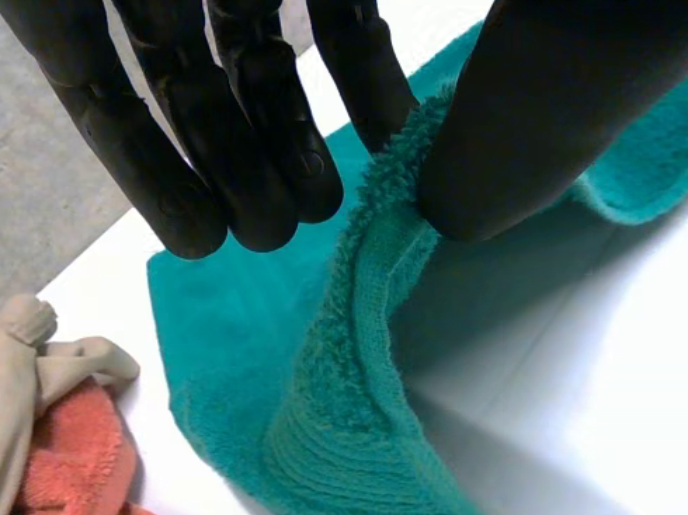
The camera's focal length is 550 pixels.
> I'd like to know how much farther the point at (24, 216) is than the point at (25, 337) from where the camera is. Reply in plain English.
11.2 in.
> what depth is the point at (24, 469) at
Reply in plain English.
It's 9.6 in away.
> Order the point at (135, 383) and the point at (17, 285) by distance to the camera: which is closest? Reply in plain English.
Pretty sure it's the point at (135, 383).
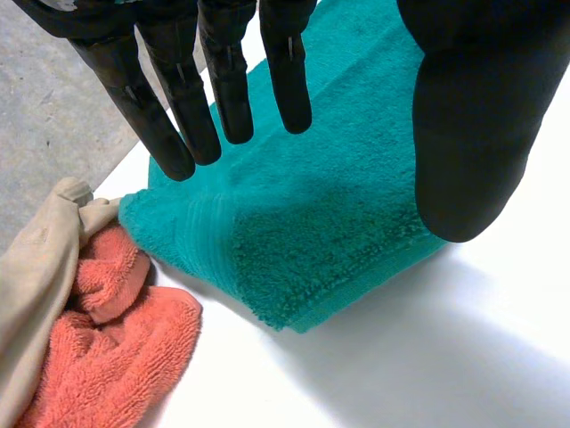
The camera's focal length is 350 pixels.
> I'd like to know how much farther the point at (39, 288) is than the point at (139, 358) from where the camera is. Reply in plain English.
1.1 in.
> what depth is the point at (77, 317) at
Reply in plain English.
It's 9.4 in away.
> Order the point at (47, 112) and the point at (220, 412) by distance to the camera: which is closest? Reply in plain English.
Pretty sure it's the point at (220, 412).
